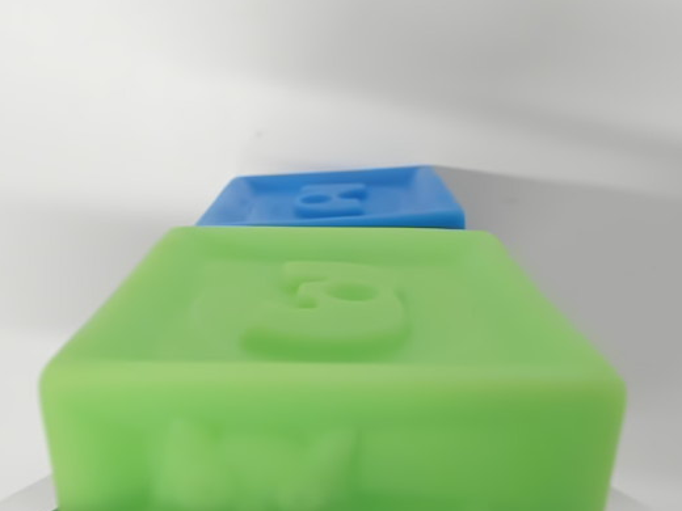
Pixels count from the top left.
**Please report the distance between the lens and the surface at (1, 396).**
About 19.8 cm.

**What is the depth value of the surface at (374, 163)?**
About 17.7 cm.

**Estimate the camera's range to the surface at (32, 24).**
About 16.9 cm.

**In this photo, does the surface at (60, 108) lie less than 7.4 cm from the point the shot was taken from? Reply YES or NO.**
NO.

